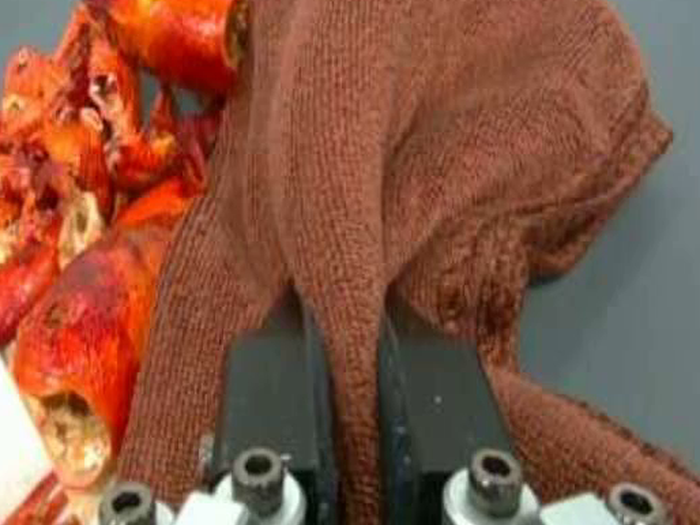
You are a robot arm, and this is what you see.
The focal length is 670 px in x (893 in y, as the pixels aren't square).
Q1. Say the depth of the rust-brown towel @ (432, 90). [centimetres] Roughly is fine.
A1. about 15 centimetres

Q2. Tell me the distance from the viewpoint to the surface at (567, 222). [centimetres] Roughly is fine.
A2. about 17 centimetres

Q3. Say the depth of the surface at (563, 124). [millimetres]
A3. about 171 millimetres

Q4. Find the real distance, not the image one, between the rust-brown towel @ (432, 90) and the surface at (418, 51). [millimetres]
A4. about 8 millimetres

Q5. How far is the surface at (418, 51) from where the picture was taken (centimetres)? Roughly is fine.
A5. about 15 centimetres

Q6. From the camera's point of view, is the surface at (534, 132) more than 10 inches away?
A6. no

